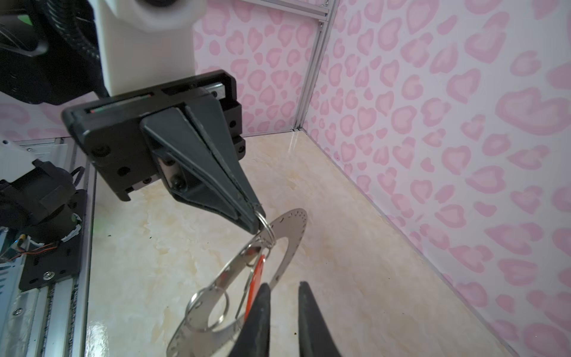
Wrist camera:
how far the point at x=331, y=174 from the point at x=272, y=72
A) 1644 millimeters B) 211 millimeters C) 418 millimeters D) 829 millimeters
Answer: C
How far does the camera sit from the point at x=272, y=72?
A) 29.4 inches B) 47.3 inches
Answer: A
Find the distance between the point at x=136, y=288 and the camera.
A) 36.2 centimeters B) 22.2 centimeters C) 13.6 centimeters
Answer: A
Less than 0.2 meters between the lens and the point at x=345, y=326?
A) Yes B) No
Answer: B
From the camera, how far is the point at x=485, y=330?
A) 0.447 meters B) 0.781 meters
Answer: A
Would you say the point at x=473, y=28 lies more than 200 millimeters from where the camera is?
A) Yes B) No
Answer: A
